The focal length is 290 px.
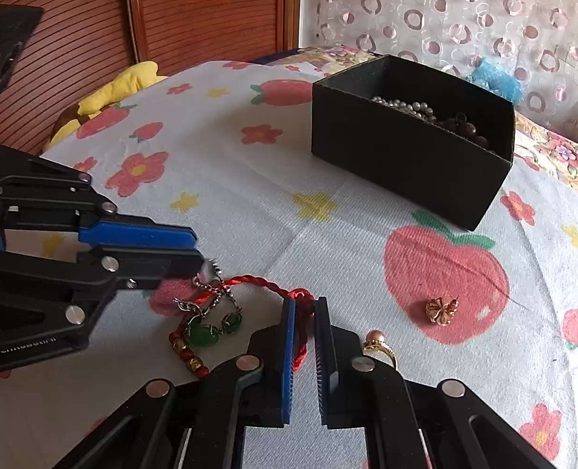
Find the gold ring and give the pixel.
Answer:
(379, 344)

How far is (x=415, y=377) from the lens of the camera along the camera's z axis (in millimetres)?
106

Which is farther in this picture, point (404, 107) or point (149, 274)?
point (404, 107)

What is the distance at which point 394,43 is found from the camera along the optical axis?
1.593m

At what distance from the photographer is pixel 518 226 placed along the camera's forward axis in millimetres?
160

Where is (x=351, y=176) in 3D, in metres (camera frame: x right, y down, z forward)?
(0.042, -0.039, 0.190)

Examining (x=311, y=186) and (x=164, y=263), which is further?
(x=311, y=186)

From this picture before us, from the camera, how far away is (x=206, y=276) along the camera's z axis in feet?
0.467

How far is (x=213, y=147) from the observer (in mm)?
218

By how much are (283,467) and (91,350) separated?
0.351 ft

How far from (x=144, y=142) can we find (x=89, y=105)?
40.4cm

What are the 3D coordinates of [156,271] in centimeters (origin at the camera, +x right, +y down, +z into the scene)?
(-5.7, 1.6, 11.6)

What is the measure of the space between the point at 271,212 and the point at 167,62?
2.948ft

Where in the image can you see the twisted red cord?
(259, 281)

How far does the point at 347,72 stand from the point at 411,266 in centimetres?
14.4

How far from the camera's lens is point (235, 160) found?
0.674ft

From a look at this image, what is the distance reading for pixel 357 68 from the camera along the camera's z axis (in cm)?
19.3

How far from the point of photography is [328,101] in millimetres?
165

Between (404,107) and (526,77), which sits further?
(526,77)
